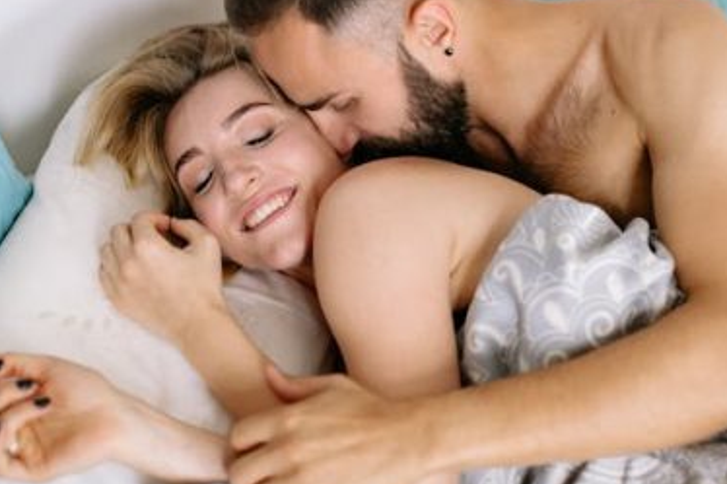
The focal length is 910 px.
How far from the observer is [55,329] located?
960 millimetres

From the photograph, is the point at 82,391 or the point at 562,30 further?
the point at 562,30

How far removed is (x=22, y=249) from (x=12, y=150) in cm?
37

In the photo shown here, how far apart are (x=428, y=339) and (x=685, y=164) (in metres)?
0.31

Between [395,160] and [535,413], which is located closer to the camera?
[535,413]

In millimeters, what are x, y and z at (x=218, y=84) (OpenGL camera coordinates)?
(-183, 199, -1133)

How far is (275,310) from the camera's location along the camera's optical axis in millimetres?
1087

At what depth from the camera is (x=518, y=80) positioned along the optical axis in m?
1.09

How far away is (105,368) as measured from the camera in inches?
38.0

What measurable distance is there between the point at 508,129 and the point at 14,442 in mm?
663

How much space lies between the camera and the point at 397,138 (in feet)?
3.62

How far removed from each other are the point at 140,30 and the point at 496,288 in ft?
2.39

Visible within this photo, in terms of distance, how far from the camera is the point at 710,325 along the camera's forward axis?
83 centimetres

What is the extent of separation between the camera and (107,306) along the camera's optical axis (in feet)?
3.29

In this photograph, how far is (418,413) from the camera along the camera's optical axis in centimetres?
83

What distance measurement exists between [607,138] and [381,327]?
349 mm

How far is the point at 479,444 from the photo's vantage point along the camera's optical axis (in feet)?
2.67

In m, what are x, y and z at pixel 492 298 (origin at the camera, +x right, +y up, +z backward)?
(0.13, -0.05, -0.90)

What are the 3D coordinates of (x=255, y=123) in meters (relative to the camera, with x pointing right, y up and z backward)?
(-0.13, 0.15, -1.10)

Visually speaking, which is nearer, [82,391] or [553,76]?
[82,391]

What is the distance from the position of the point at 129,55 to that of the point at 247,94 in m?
0.27
